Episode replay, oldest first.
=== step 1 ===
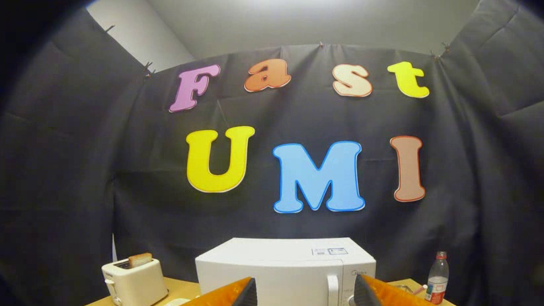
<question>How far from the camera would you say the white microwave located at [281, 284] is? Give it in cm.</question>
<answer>Approx. 35.7 centimeters.</answer>
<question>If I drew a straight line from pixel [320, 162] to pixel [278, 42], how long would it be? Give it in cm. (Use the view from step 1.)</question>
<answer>Approx. 160.8 centimeters.</answer>
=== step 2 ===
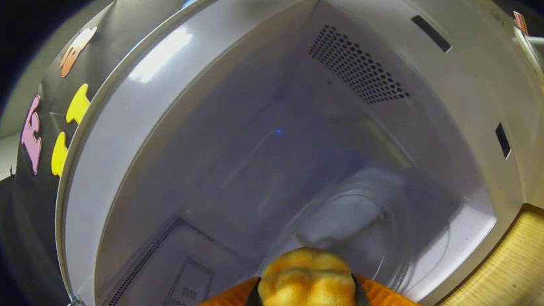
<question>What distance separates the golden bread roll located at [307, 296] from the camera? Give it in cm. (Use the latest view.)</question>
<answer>Approx. 8.7 centimeters.</answer>
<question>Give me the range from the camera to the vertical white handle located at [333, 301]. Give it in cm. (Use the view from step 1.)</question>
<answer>Approx. 32.5 centimeters.</answer>
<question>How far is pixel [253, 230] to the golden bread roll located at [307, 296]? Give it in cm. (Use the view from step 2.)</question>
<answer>Approx. 22.7 centimeters.</answer>
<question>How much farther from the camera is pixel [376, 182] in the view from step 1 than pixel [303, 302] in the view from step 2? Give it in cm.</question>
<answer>65.4 centimeters.</answer>
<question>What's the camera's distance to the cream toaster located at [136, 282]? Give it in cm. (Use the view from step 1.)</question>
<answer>Approx. 40.9 centimeters.</answer>
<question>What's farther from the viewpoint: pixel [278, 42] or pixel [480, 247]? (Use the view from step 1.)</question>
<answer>Pixel [278, 42].</answer>
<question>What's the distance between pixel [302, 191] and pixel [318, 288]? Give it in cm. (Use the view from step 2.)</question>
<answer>Approx. 21.4 centimeters.</answer>
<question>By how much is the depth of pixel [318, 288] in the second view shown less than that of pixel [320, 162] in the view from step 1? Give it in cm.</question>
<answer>71.9 centimeters.</answer>
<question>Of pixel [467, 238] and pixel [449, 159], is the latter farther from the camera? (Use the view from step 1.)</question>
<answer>Yes.</answer>
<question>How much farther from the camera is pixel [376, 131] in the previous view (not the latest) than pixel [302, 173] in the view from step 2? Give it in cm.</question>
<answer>51.2 centimeters.</answer>
